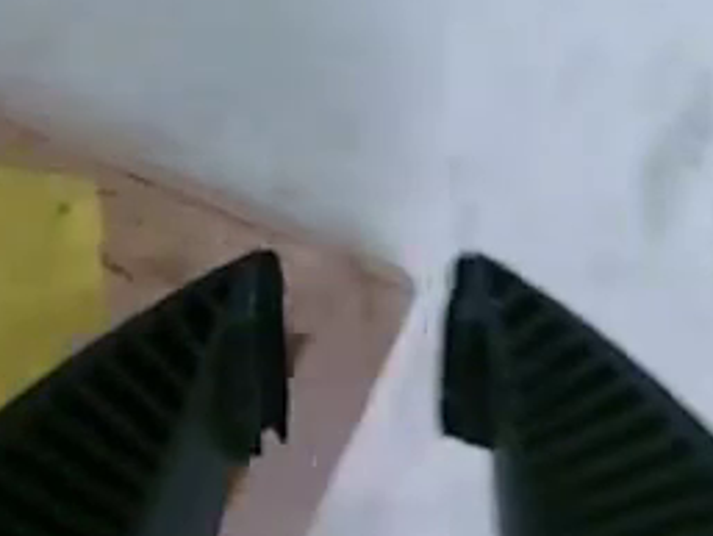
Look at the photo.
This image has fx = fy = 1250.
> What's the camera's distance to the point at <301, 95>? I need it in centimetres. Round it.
14 centimetres
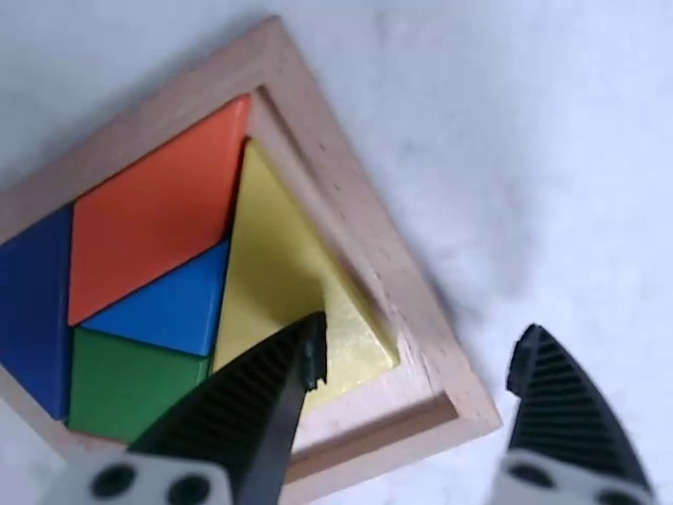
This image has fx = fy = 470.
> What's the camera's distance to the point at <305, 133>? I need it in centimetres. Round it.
11 centimetres
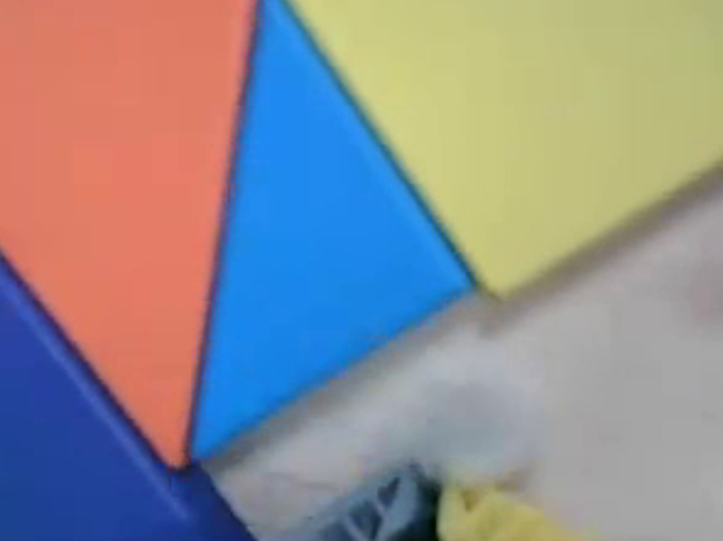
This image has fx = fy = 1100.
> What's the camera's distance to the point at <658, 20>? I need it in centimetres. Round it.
10 centimetres
